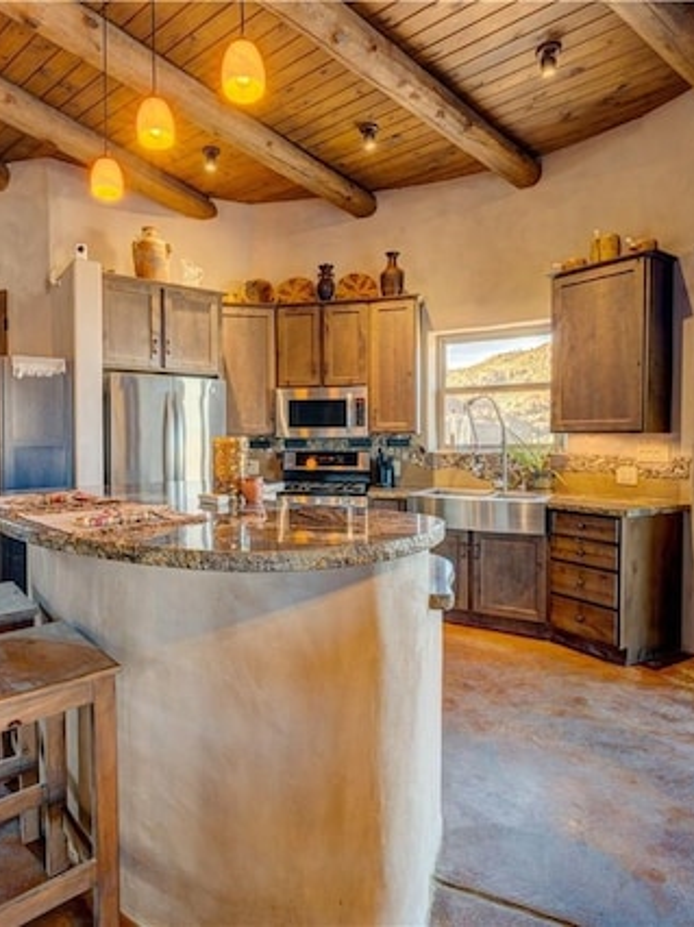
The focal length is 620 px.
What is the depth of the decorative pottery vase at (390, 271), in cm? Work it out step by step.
Endpoints: (392, 250), (392, 297)
Physical span ~ 35.2 cm
Span in the image = 297 - 250 = 47 px
Distance = focal length * physical span / span in the image = 620 * 35.2 / 47 = 464.3 cm
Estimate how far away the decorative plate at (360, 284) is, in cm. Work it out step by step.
Endpoints: (335, 286), (378, 286)
Physical span ~ 33.6 cm
Span in the image = 378 - 335 = 43 px
Distance = focal length * physical span / span in the image = 620 * 33.6 / 43 = 484.5 cm
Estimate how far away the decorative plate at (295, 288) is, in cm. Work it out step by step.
Endpoints: (274, 291), (315, 288)
Physical span ~ 33.0 cm
Span in the image = sqrt((315 - 274)**2 + (291 - 288)**2) = 41 px
Distance = focal length * physical span / span in the image = 620 * 33.0 / 41 = 499.0 cm
